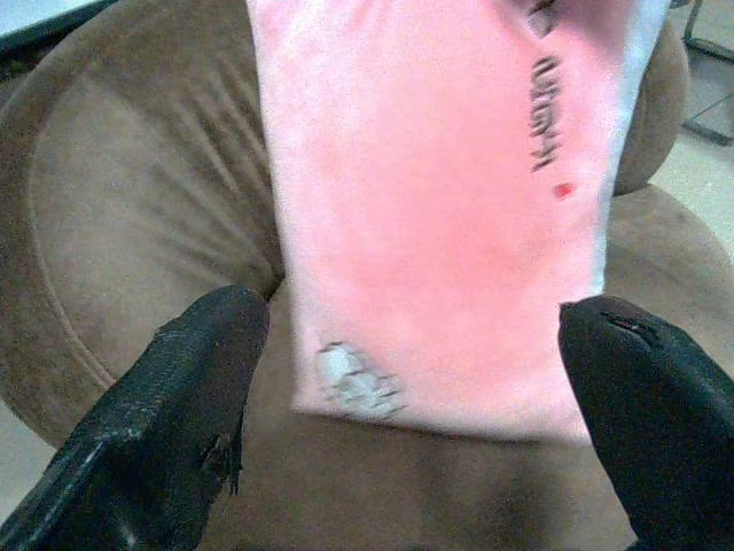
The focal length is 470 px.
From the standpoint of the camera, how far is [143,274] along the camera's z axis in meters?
0.475

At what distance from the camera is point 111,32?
537 millimetres

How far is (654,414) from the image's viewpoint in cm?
7.3

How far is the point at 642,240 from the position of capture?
614 millimetres

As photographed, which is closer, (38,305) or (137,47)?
(38,305)

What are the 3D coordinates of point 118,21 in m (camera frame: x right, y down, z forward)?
(-0.296, -0.294, 0.545)

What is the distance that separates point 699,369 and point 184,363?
0.077m

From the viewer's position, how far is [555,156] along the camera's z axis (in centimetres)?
33.2

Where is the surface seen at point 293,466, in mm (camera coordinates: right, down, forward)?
(-84, 205, 497)

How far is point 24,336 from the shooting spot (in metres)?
0.398

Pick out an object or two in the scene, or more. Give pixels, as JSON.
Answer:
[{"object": "pillow", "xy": [443, 217]}]

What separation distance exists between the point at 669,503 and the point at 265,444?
19.84 inches

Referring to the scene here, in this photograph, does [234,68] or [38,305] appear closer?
[38,305]

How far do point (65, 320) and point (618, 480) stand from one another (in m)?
0.451

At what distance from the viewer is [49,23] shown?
0.605 metres

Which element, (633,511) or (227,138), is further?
(227,138)

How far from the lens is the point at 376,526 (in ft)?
1.466

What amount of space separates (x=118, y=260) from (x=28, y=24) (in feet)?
1.262
